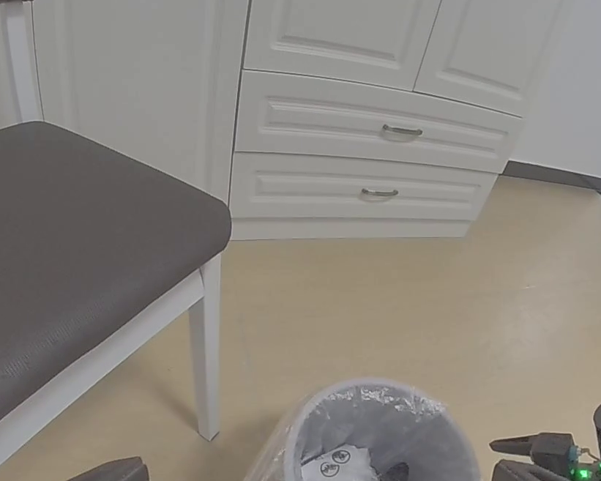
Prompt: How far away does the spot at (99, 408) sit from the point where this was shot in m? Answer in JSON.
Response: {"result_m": 0.574}

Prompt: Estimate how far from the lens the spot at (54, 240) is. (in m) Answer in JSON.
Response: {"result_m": 0.265}

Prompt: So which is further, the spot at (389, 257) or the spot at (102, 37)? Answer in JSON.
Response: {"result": "spot at (389, 257)"}

